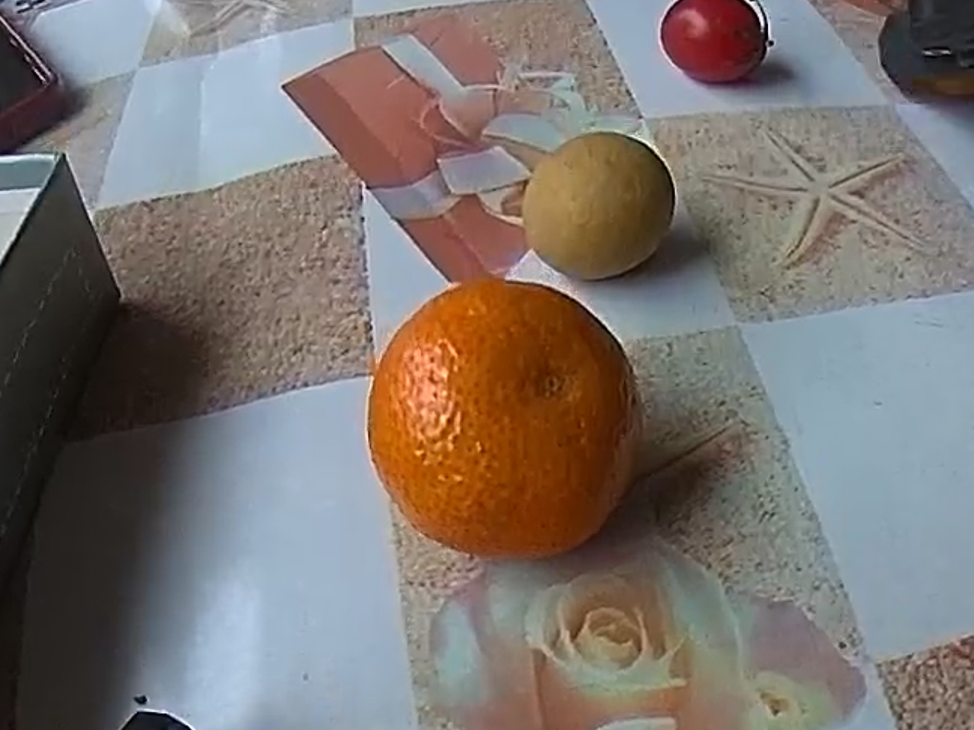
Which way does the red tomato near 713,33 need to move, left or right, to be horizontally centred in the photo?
Left
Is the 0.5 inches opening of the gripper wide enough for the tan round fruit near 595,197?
Nope
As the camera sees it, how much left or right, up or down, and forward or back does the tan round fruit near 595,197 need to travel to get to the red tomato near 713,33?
1.1 inches right, 2.1 inches up and 1.8 inches forward
